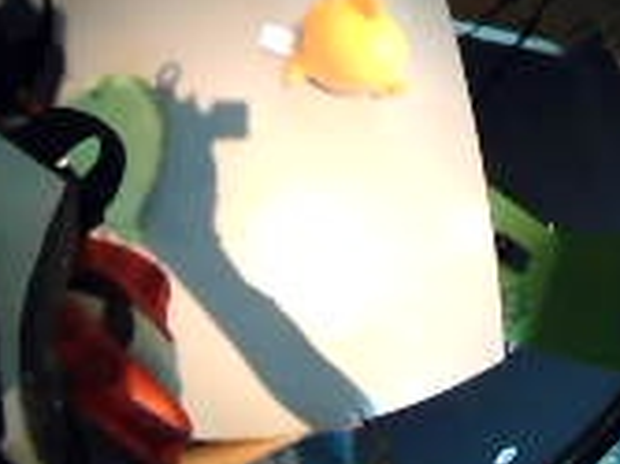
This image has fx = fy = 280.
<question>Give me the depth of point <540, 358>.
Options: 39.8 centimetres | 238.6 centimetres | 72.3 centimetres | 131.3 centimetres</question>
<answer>131.3 centimetres</answer>
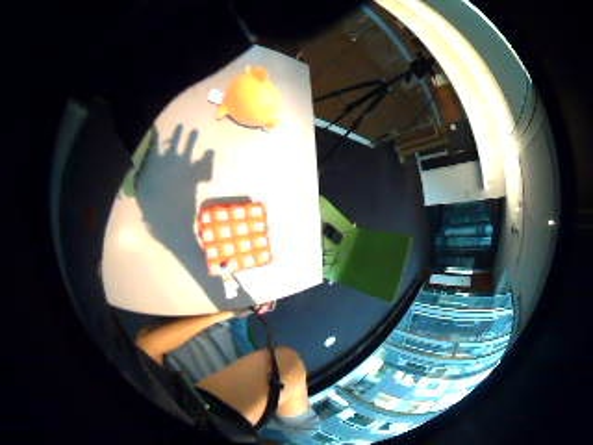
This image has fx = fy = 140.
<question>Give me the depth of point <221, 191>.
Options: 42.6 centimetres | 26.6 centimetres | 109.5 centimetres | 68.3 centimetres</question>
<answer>26.6 centimetres</answer>
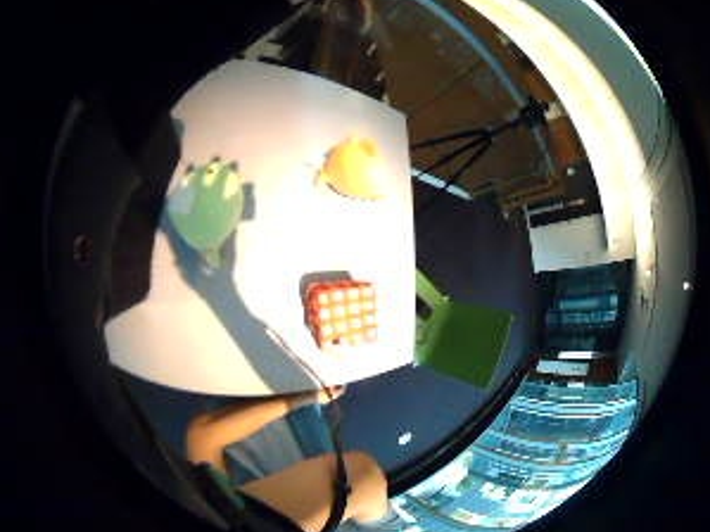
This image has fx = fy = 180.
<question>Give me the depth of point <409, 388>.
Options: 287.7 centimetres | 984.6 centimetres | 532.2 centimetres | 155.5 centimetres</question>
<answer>155.5 centimetres</answer>
